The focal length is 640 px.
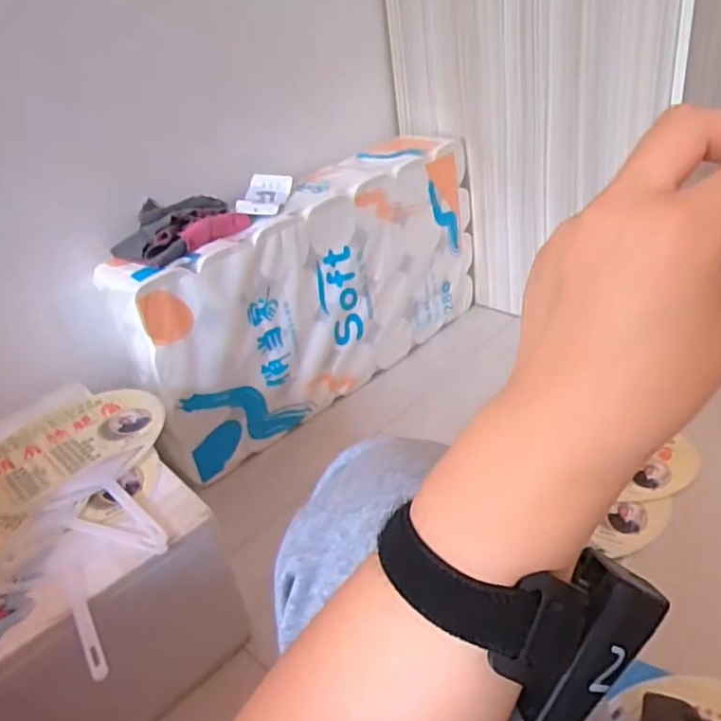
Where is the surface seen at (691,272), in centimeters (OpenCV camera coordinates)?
(9.7, -2.6, 19.0)

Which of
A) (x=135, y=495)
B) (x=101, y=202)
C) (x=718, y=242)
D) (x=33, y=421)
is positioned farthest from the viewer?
(x=101, y=202)

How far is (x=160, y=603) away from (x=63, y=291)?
42.7 centimetres

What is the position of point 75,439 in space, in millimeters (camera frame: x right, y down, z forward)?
(-332, 91, 733)

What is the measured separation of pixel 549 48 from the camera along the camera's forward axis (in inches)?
36.03

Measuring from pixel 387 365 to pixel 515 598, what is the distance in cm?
88.8

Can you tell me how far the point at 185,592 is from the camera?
0.623 meters

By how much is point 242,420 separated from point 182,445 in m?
0.098

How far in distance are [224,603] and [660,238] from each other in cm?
60.9

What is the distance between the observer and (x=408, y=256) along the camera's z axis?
3.495 ft

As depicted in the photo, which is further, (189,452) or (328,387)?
(328,387)

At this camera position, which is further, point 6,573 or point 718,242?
point 6,573

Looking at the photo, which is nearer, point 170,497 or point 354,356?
point 170,497

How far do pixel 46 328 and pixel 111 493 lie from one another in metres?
0.263

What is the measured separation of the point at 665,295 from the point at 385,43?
1057 millimetres

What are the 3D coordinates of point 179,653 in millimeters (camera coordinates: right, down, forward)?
(-181, 291, 637)

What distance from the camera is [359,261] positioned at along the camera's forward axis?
0.988 metres

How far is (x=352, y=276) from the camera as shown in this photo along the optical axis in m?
0.988

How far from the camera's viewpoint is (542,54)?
0.928 meters

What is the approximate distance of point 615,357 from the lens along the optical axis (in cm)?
19.8

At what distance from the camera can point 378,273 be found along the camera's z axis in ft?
3.366

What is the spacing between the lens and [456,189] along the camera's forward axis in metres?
1.095

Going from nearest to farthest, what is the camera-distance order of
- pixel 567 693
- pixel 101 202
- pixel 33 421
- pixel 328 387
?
1. pixel 567 693
2. pixel 33 421
3. pixel 101 202
4. pixel 328 387
